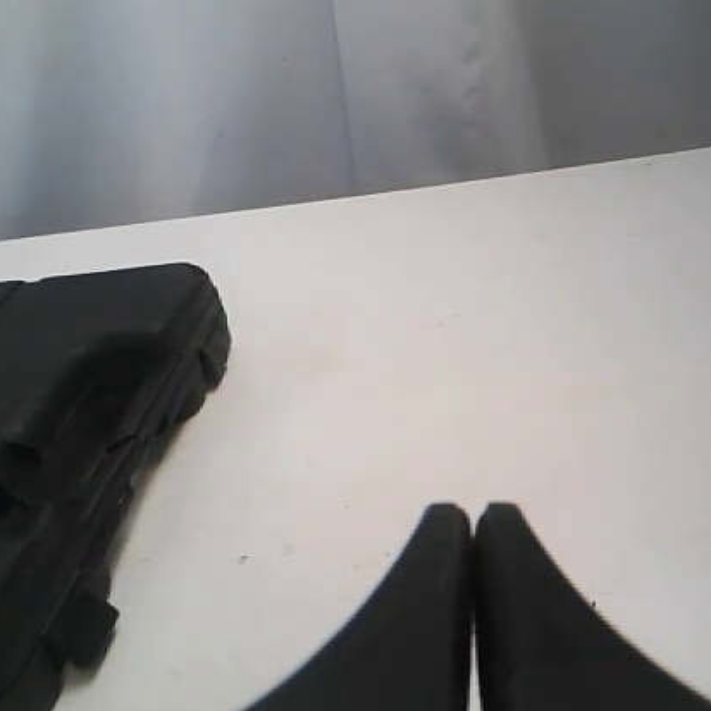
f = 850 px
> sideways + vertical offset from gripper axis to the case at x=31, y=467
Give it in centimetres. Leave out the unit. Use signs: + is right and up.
-18.6, -9.4
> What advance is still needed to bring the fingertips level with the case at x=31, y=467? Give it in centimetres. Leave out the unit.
23.9
